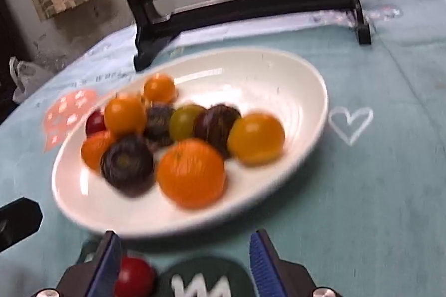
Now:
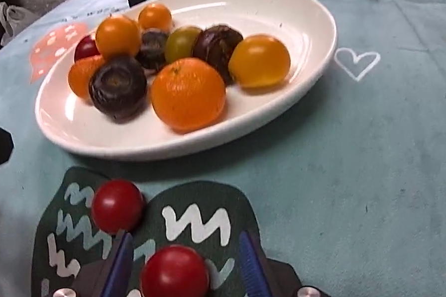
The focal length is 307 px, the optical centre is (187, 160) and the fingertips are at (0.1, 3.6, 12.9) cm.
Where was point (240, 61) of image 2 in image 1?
[238, 139]
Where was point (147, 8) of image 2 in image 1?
[151, 79]
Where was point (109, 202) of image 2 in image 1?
[123, 274]
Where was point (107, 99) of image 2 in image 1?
[118, 178]
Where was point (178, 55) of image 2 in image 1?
[181, 135]
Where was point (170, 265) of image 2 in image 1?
out of view
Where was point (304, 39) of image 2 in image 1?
[299, 105]
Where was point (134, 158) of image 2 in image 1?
[144, 237]
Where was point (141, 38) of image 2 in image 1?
[146, 115]
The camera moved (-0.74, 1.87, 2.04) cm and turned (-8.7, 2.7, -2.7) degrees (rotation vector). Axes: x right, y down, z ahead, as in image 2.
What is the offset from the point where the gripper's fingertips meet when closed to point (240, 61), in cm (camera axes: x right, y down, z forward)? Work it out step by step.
Match in image 1: (238, 139)
Lens distortion: too large to triangulate
Estimated depth ~ 18.6 cm
Right of the camera ~ 3.4 cm
Down from the camera ~ -6.3 cm
Offset = (right, down, depth) - fingertips = (3.4, -6.3, 18.6) - (0.1, 3.6, 12.9) = (3.3, -9.9, 5.7) cm
Between the fingers? no
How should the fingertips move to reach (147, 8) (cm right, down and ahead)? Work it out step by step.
Match in image 1: (151, 79)
Lens distortion: too large to triangulate
Estimated depth ~ 29.6 cm
Right of the camera ~ -4.3 cm
Down from the camera ~ -16.2 cm
Offset = (right, down, depth) - fingertips = (-4.3, -16.2, 29.6) - (0.1, 3.6, 12.9) = (-4.4, -19.8, 16.7) cm
Between the fingers? no
